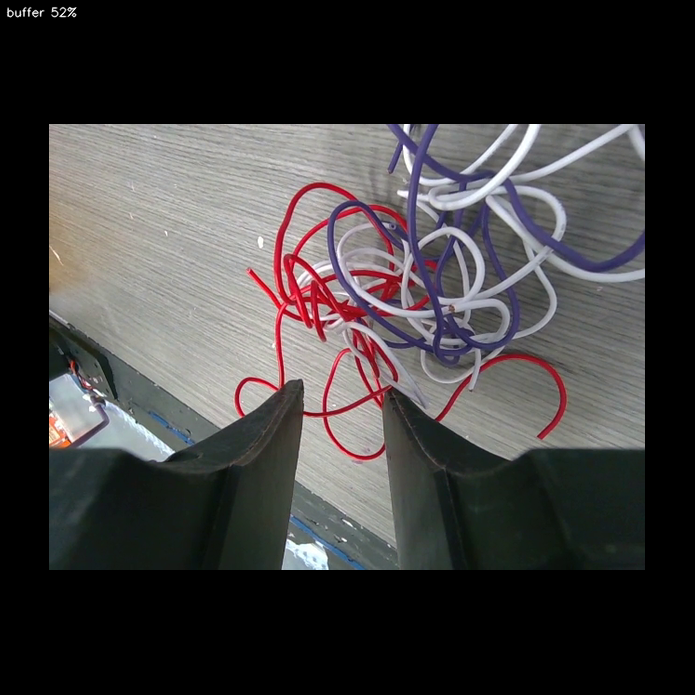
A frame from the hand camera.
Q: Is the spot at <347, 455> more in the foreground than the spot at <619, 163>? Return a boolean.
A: false
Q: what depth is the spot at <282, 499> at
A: The camera is 4.2 inches from the spot at <282, 499>.
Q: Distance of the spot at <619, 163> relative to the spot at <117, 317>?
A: It comes to 14.2 inches.
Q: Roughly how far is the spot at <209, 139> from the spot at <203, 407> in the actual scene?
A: ~8.7 inches
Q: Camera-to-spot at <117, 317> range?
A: Around 12.8 inches.
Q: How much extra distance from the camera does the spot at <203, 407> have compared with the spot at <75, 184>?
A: 2.6 inches, approximately.
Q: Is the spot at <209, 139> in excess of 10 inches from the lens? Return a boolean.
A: false
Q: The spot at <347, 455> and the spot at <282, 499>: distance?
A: Around 4.9 inches.
